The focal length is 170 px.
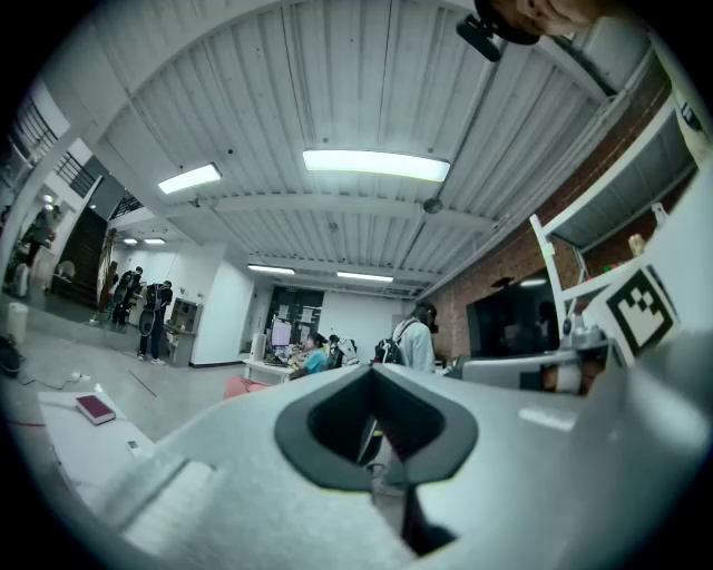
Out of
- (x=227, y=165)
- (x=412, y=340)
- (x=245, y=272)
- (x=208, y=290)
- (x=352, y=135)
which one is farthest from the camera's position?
(x=245, y=272)

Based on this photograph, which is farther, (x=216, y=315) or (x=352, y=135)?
(x=216, y=315)

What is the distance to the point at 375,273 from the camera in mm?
3929

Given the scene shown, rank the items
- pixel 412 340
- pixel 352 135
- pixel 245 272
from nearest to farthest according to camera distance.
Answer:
pixel 412 340 < pixel 352 135 < pixel 245 272

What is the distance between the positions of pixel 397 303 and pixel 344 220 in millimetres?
3133

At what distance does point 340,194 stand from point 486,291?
2551mm

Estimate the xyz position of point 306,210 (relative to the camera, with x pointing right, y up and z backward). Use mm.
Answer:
(-841, 1083, -2357)

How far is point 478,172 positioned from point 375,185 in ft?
3.93

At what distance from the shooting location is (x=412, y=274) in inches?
157.31

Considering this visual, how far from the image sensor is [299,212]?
7.823 ft

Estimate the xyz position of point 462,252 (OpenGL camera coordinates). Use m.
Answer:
(1.951, 0.596, -2.984)

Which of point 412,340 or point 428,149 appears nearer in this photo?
point 412,340

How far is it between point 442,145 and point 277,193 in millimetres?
2082

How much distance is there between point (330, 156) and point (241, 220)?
7.887 feet

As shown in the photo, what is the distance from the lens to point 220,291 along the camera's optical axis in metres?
3.05

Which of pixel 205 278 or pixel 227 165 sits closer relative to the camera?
pixel 227 165

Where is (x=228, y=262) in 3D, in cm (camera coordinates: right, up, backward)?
(-308.1, 47.2, -327.3)

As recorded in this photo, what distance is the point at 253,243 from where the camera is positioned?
3.32m

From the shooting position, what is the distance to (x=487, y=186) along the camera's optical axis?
161.6 cm

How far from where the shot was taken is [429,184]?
68.03 inches

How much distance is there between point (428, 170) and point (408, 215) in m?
0.79

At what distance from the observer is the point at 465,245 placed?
108.86 inches

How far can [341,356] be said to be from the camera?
2020 millimetres
